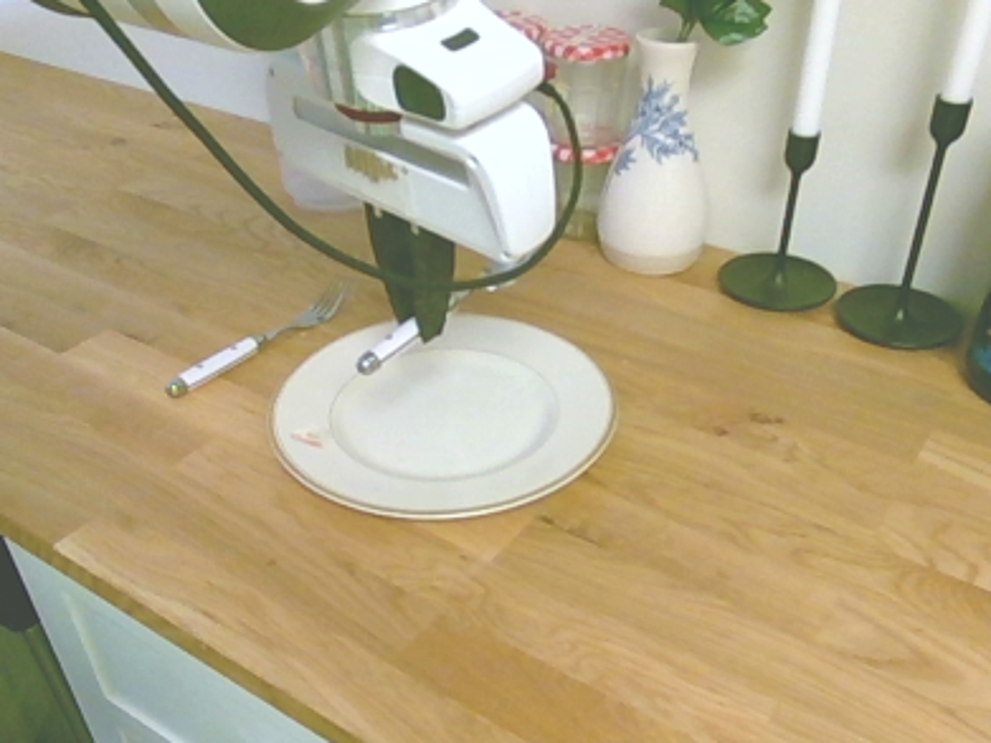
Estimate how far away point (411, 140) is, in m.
0.53
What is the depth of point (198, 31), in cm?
40.3
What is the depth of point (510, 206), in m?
0.49
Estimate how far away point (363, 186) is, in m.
0.58
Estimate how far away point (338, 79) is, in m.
0.49
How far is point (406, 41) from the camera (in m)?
0.47
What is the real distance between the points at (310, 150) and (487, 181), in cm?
16.4
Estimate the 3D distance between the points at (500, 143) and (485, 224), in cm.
4.8
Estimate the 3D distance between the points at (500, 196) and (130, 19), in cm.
17.9
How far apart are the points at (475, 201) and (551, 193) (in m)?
0.04
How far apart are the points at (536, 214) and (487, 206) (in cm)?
2.5
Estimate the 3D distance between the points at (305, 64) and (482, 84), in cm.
14.1
